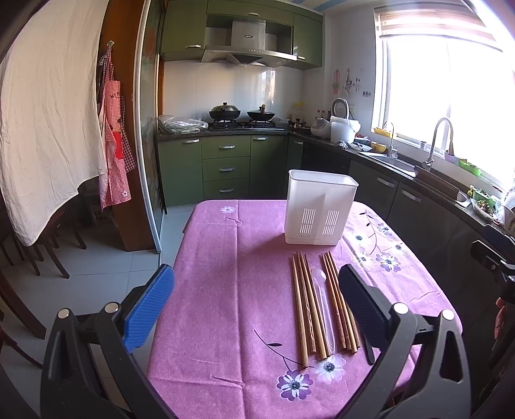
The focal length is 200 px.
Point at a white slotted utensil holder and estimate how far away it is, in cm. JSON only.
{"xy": [320, 209], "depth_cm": 39.6}
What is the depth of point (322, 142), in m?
1.431
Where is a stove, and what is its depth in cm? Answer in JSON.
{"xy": [240, 125], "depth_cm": 190.2}
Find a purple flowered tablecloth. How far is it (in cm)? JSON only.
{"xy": [231, 290], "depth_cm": 32.8}
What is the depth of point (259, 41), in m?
1.511
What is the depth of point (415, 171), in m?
0.789
